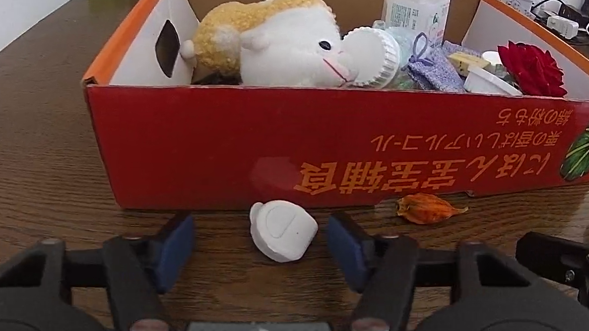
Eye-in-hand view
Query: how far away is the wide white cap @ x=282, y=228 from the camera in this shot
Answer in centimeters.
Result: 15.6 centimeters from the camera.
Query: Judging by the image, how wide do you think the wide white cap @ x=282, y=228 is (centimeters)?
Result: I'd put it at 2.9 centimeters.
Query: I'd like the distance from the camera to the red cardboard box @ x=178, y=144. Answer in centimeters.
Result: It's about 14.9 centimeters away.
